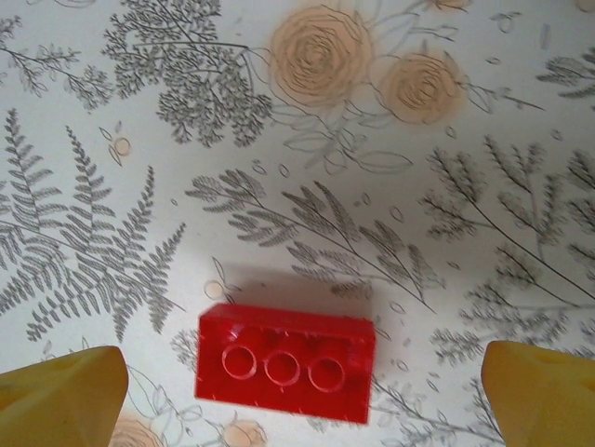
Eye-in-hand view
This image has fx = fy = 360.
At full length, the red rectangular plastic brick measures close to 63 millimeters.
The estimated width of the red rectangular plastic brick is 35 millimeters.
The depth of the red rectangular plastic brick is 132 millimeters.
